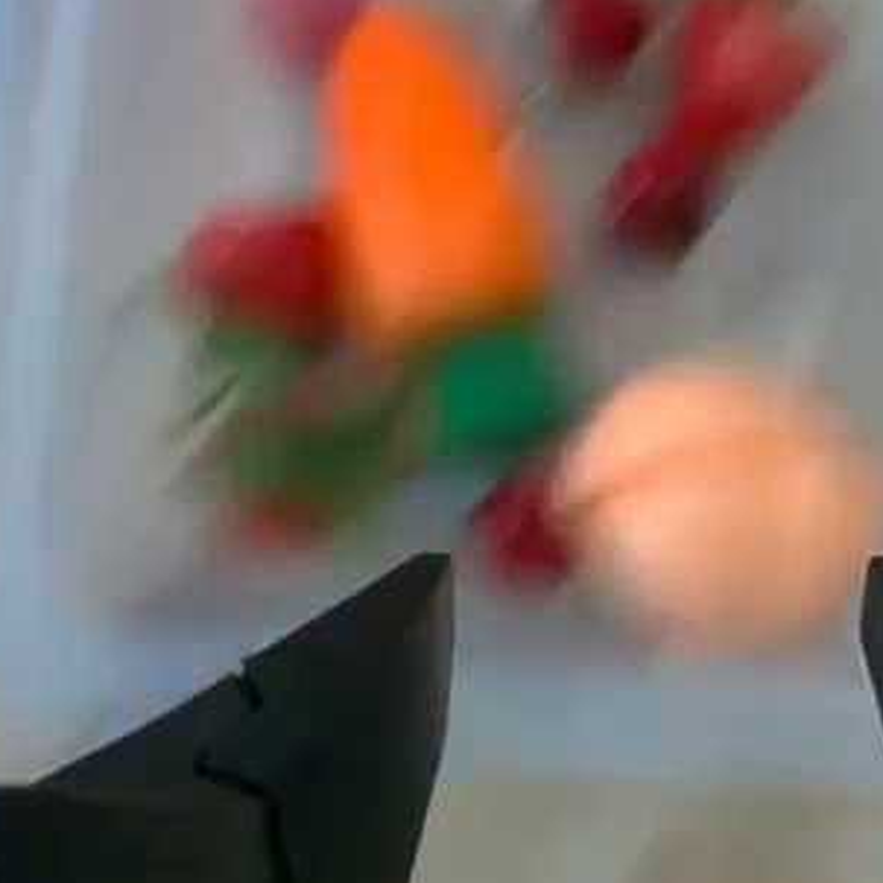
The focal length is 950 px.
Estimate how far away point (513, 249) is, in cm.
16.9
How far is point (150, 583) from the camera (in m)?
0.20
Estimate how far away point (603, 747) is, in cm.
20.0
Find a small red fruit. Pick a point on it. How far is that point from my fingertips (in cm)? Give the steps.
Where the fingertips would meet: at (663, 598), depth ≈ 11.0 cm
Small red fruit: at (258, 249), depth ≈ 17.9 cm
Forward = object depth - fingertip depth = 17.9 - 11.0 = 6.9 cm
Right of the fingertips ≈ -7.0 cm
Down from the fingertips ≈ -5.4 cm
Straight-line distance = sqrt(forward^2 + right^2 + down^2) = sqrt(6.9^2 + (-7.0)^2 + (-5.4)^2) = 11.2 cm
